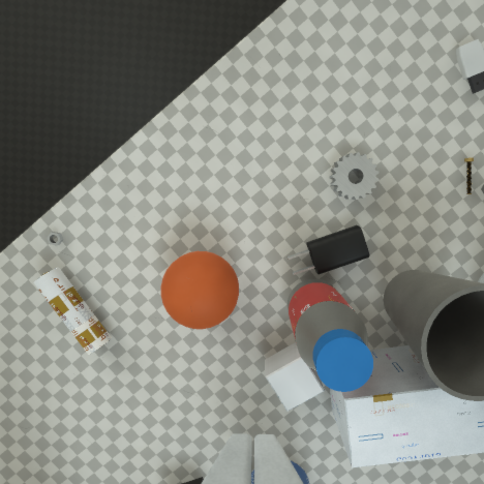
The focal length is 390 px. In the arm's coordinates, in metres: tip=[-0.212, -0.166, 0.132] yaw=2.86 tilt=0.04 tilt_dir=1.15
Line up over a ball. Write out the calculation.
Ball: pixel (200, 290)
Going straight down, the gripper lands at: (256, 292)
Gap right in the image ≈ -0.036 m
Gap up in the image ≈ 0.014 m
Image right, in the arm's axes = (cos(yaw), sin(yaw)) = (cos(2.86), sin(2.86)) = (-0.961, 0.278)
Image up, in the arm's axes = (-sin(yaw), cos(yaw)) = (-0.278, -0.961)
Move = gap right * image right + gap up * image up = -0.036 * (-0.961, 0.278) + 0.014 * (-0.278, -0.961) = (0.031, -0.023) m
New position = tip + move = (-0.212, -0.166) + (0.031, -0.023) = (-0.181, -0.189) m
Distance to move = sqrt(0.031^2 + (-0.023)^2) = 0.039 m
Lined up before moving (within 0.02 m)? 0.039 >= 0.02, so no
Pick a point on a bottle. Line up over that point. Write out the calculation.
Bottle: pixel (330, 335)
Going straight down, the gripper lands at: (256, 292)
Gap right in the image ≈ 0.041 m
Gap up in the image ≈ 0.003 m
Image right, in the arm's axes = (cos(yaw), sin(yaw)) = (cos(2.86), sin(2.86)) = (-0.961, 0.278)
Image up, in the arm's axes = (-sin(yaw), cos(yaw)) = (-0.278, -0.961)
Move = gap right * image right + gap up * image up = 0.041 * (-0.961, 0.278) + 0.003 * (-0.278, -0.961) = (-0.040, 0.009) m
New position = tip + move = (-0.212, -0.166) + (-0.040, 0.009) = (-0.252, -0.157) m
Distance to move = sqrt((-0.040)^2 + 0.009^2) = 0.041 m
Lined up before moving (within 0.02 m)? 0.041 >= 0.02, so no
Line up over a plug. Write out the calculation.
Plug: pixel (335, 250)
Going straight down, the gripper lands at: (256, 292)
Gap right in the image ≈ 0.059 m
Gap up in the image ≈ 0.037 m
Image right, in the arm's axes = (cos(yaw), sin(yaw)) = (cos(2.86), sin(2.86)) = (-0.961, 0.278)
Image up, in the arm's axes = (-sin(yaw), cos(yaw)) = (-0.278, -0.961)
Move = gap right * image right + gap up * image up = 0.059 * (-0.961, 0.278) + 0.037 * (-0.278, -0.961) = (-0.067, -0.019) m
New position = tip + move = (-0.212, -0.166) + (-0.067, -0.019) = (-0.279, -0.185) m
Distance to move = sqrt((-0.067)^2 + (-0.019)^2) = 0.070 m
Lined up before moving (within 0.02 m)? 0.070 >= 0.02, so no
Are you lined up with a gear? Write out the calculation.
Gear: pixel (363, 172)
Going straight down, the gripper lands at: (256, 292)
Gap right in the image ≈ 0.079 m
Gap up in the image ≈ 0.096 m
Image right, in the arm's axes = (cos(yaw), sin(yaw)) = (cos(2.86), sin(2.86)) = (-0.961, 0.278)
Image up, in the arm's axes = (-sin(yaw), cos(yaw)) = (-0.278, -0.961)
Move = gap right * image right + gap up * image up = 0.079 * (-0.961, 0.278) + 0.096 * (-0.278, -0.961) = (-0.103, -0.070) m
New position = tip + move = (-0.212, -0.166) + (-0.103, -0.070) = (-0.315, -0.236) m
Distance to move = sqrt((-0.103)^2 + (-0.070)^2) = 0.125 m
Lined up (within 0.02 m)? 0.125 >= 0.02, so no
